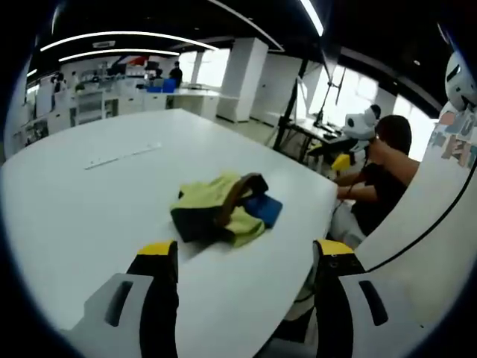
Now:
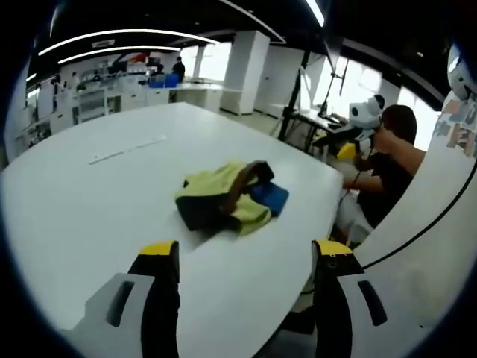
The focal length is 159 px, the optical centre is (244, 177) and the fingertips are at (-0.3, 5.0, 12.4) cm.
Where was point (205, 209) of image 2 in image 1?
[199, 222]
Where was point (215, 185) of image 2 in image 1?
[209, 197]
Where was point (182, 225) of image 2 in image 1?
[177, 236]
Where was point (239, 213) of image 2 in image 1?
[233, 226]
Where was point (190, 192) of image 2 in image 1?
[185, 203]
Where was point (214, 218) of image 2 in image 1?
[209, 231]
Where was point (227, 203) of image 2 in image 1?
[221, 215]
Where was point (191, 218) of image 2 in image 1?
[185, 230]
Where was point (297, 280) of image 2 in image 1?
[290, 288]
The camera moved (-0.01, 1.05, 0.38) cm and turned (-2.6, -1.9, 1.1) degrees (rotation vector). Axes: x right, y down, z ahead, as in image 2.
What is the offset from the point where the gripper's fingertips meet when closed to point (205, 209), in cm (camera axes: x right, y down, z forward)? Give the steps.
Match in image 1: (199, 222)
Lens distortion: small
Corrected for the turn = (199, 222) rotated by (2.6, 1.9, -1.1) degrees = (206, 215)
Parallax in y = 215 - 209 = 6 px, too small to triangulate
Depth: about 24.8 cm
Right of the camera: about -6.4 cm
Down from the camera: about 5.3 cm
Offset = (right, down, depth) - fingertips = (-6.4, 5.3, 24.8) - (-0.3, 5.0, 12.4) = (-6.1, 0.3, 12.4) cm
Between the fingers? no
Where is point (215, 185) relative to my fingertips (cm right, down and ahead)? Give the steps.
Match in image 1: (209, 197)
Lens distortion: small
Corrected for the turn = (209, 197) rotated by (2.6, 1.9, -1.1) degrees = (215, 190)
Parallax in y = 190 - 185 = 5 px, too small to triangulate
Depth: about 28.6 cm
Right of the camera: about -5.4 cm
Down from the camera: about 1.5 cm
Offset = (right, down, depth) - fingertips = (-5.4, 1.5, 28.6) - (-0.3, 5.0, 12.4) = (-5.1, -3.5, 16.2) cm
Between the fingers? no
